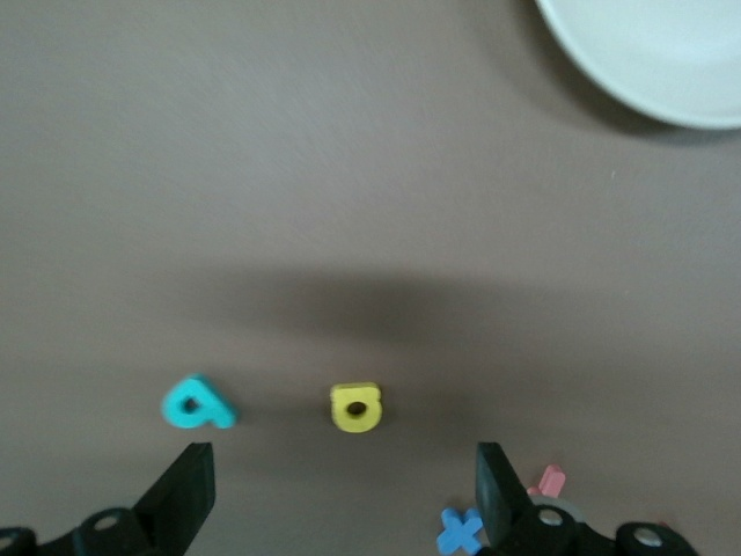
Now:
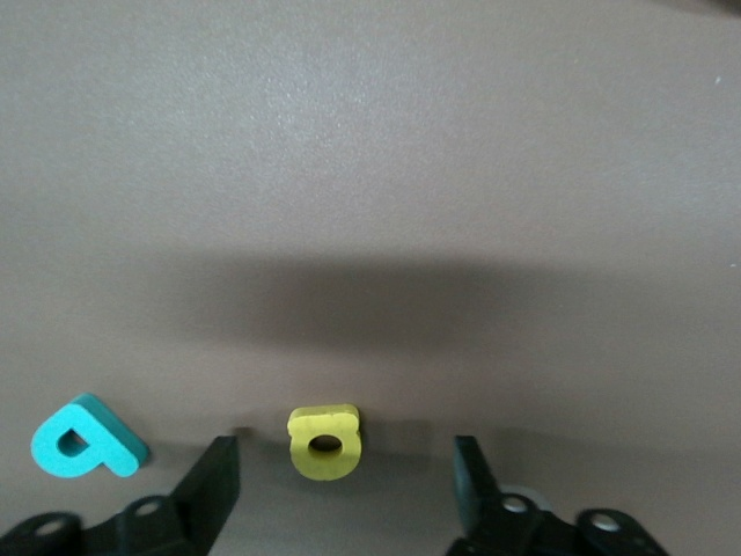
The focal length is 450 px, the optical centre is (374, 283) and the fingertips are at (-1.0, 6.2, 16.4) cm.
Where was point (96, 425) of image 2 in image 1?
[204, 394]
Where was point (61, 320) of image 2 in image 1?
[175, 317]
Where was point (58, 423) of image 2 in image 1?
[179, 392]
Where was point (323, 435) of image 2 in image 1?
[356, 402]
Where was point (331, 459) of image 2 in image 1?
[360, 418]
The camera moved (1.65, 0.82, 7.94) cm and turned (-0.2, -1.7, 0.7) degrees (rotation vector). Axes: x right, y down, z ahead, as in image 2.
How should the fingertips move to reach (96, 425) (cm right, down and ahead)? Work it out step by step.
Same point in image 1: (204, 394)
Lens distortion: small
Without the rotation = (204, 394) rotated by (0.2, 1.7, -0.7) degrees = (221, 393)
Disparity in x = 221 - 96 = 125 px
Pixels from centre = 221 - 374 = -153 px
Depth = (focal length × move right - pixels from centre × move ahead) / disparity = (450 × 1.65 - (-153) × 7.94) / 125 = (742.5 - (-1214.82)) / 125 = 1957.32 / 125 = 15.7 cm
Right of the camera = (x - centre x) × depth / focal length = (96 - 374) × 15.7 / 450 = -9.7 cm
Down from the camera = (y - centre y) × depth / focal length = (425 - 283) × 15.7 / 450 = 5.0 cm
Offset = (right, down, depth) - fingertips = (-9.7, 5.0, 15.7) - (-1.0, 6.2, 16.4) = (-8.7, -1.2, -0.7) cm
Between the fingers? no
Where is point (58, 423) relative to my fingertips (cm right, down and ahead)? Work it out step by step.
Same point in image 1: (179, 392)
Lens distortion: small
Without the rotation = (179, 392) rotated by (0.2, 1.7, -0.7) degrees = (196, 391)
Disparity in x = 196 - 58 = 138 px
Pixels from centre = 196 - 374 = -178 px
Depth = (focal length × move right - pixels from centre × move ahead) / disparity = (450 × 1.65 - (-178) × 7.94) / 138 = (742.5 - (-1413.32)) / 138 = 2155.82 / 138 = 15.6 cm
Right of the camera ≈ -11.1 cm
Down from the camera ≈ 4.9 cm
Offset = (right, down, depth) - fingertips = (-11.1, 4.9, 15.6) - (-1.0, 6.2, 16.4) = (-10.1, -1.3, -0.8) cm
Between the fingers? no
